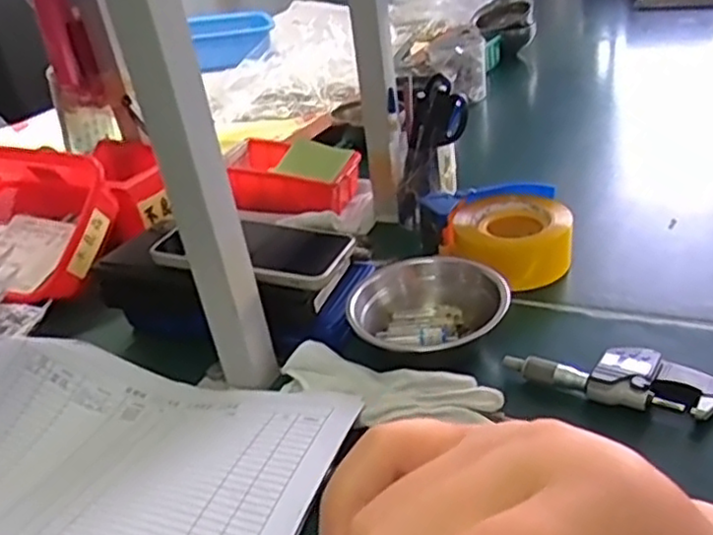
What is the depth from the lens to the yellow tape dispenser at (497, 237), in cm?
69.0
